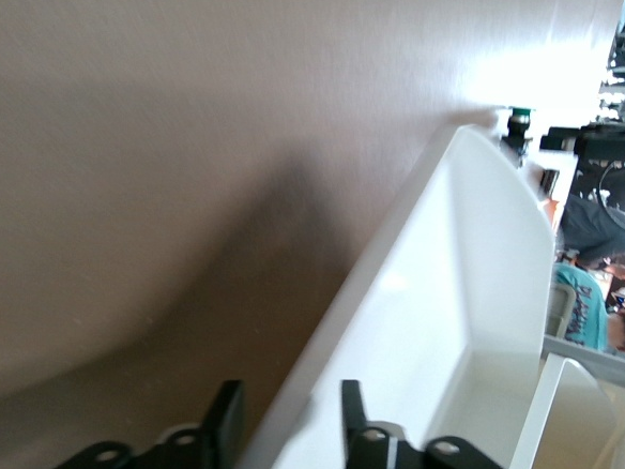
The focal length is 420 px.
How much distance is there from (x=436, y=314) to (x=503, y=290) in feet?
0.197

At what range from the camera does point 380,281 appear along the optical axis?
0.163m

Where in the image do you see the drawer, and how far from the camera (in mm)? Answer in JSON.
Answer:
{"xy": [455, 286], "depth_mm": 322}

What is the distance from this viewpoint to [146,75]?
0.167 m

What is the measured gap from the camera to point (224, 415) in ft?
0.434

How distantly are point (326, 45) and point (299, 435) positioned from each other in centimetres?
21.0

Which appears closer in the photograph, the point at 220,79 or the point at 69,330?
the point at 69,330

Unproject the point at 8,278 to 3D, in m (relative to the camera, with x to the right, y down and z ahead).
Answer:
(-0.107, 0.016, 0.146)

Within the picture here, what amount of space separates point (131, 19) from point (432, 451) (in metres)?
0.177

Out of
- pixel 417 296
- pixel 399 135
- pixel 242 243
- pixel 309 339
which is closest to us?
pixel 242 243

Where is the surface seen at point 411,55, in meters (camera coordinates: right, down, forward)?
(0.077, -0.139, 0.323)

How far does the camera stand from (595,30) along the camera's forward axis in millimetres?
938

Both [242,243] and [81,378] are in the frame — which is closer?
[81,378]

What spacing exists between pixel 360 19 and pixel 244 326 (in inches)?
8.05

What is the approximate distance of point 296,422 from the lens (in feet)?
0.431

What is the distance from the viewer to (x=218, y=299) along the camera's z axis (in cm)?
22.8

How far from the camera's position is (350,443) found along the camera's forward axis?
0.113 metres

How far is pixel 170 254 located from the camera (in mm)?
197
